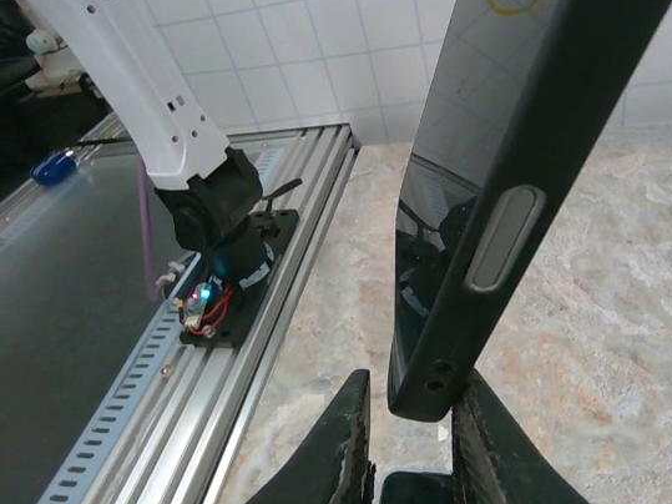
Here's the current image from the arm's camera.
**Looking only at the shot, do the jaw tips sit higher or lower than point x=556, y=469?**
Higher

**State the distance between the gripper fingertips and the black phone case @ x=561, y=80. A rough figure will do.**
Roughly 0.07m

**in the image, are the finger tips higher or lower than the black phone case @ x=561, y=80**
Lower

